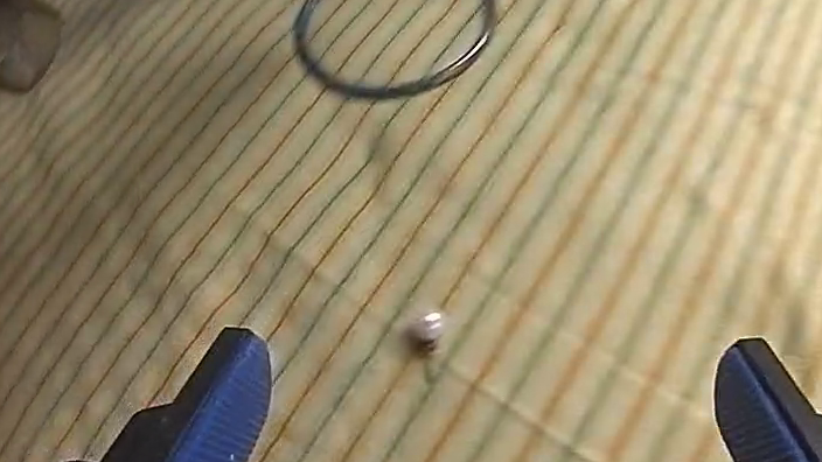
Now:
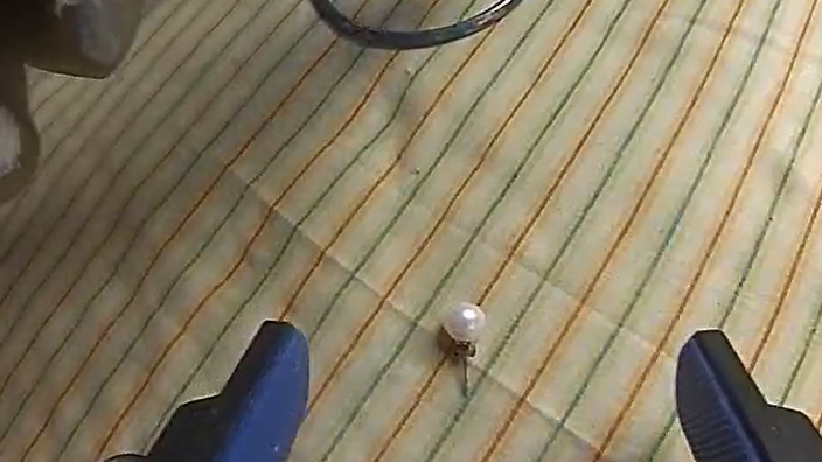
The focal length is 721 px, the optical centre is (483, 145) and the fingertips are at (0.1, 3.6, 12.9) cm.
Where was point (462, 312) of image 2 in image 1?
[427, 315]
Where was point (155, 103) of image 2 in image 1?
[169, 146]
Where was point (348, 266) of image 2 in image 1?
[334, 281]
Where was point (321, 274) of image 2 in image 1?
[312, 288]
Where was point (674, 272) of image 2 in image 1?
[601, 280]
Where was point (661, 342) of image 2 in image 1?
[590, 338]
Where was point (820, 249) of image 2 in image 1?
[726, 260]
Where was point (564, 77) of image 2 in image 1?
[513, 122]
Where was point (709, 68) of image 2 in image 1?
[636, 110]
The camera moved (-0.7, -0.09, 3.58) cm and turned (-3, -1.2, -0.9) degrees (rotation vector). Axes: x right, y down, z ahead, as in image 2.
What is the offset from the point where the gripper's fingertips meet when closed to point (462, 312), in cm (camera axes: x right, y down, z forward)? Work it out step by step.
Match in image 1: (427, 315)
Lens distortion: small
Without the rotation = (427, 315) rotated by (3, 1.2, 0.9) degrees = (440, 275)
Shift in y = 275 − 312 = -37 px
Pixels from centre = 275 − 145 = 130 px
Depth = (focal length × move down − pixels from centre × move ahead) / shift = (721 × (-0.09) − 130 × 3.58) / (-37) = (-64.89 − 465.4) / (-37) = -530.29 / (-37) = 14.3 cm
Right of the camera = (x − centre x) × depth / focal length = (462 − 483) × 14.3 / 721 = -0.4 cm
Down from the camera = (y − centre y) × depth / focal length = (312 − 145) × 14.3 / 721 = 3.3 cm
From the fingertips = (right, down, depth) − fingertips = (-0.4, 3.3, 14.3) − (0.1, 3.6, 12.9) = (-0.5, -0.3, 1.4) cm
Between the fingers? maybe
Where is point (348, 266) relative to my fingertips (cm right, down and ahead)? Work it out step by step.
Match in image 1: (334, 281)
Lens distortion: small
Without the rotation = (334, 281) rotated by (3, 1.2, 0.9) degrees = (349, 240)
Shift in y = 240 − 266 = -26 px
Pixels from centre = 240 − 145 = 95 px
Depth = (focal length × move down − pixels from centre × move ahead) / shift = (721 × (-0.09) − 95 × 3.58) / (-26) = (-64.89 − 340.1) / (-26) = -404.99 / (-26) = 15.6 cm
Right of the camera = (x − centre x) × depth / focal length = (348 − 483) × 15.6 / 721 = -2.9 cm
Down from the camera = (y − centre y) × depth / focal length = (266 − 145) × 15.6 / 721 = 2.6 cm
From the fingertips = (right, down, depth) − fingertips = (-2.9, 2.6, 15.6) − (0.1, 3.6, 12.9) = (-3.0, -1.0, 2.7) cm
Between the fingers? no
